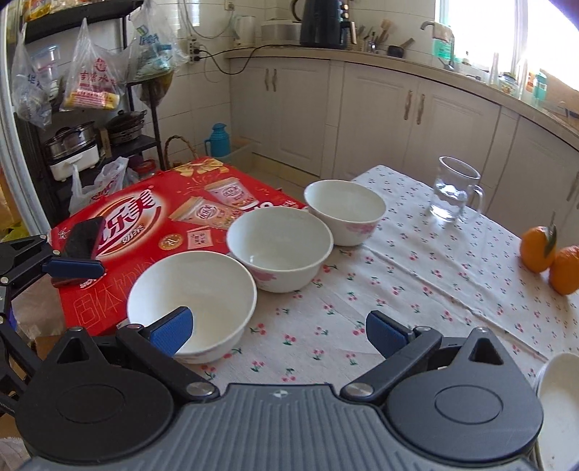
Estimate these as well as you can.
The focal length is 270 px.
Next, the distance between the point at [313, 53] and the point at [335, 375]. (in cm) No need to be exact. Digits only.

139

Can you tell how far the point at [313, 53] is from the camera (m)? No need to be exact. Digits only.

1.08

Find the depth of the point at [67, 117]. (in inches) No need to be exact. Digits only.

34

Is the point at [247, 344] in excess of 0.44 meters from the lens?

No

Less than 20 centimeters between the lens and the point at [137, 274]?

No

